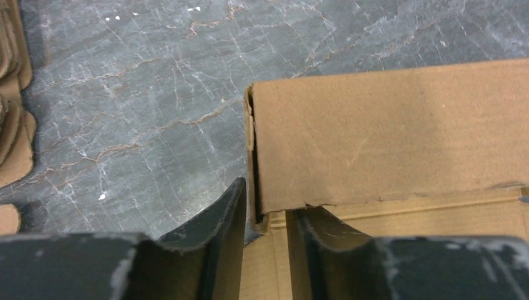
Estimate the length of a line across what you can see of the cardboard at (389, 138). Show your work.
True size ~ 4.8 cm
Edge pixels: (384, 71), (395, 199)
Size in pixels = sqrt((395 - 384)**2 + (199 - 71)**2) = 128 px
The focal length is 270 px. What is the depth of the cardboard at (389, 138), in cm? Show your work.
Depth = focal length * true size / size in pixels = 270 * 4.8 / 128 = 10.1 cm
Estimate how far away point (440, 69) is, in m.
0.104
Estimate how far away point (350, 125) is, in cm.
9.7
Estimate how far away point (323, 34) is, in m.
0.200
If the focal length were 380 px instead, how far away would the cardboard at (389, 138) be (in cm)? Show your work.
Depth = focal length * true size / size in pixels = 380 * 4.8 / 128 = 14.2 cm
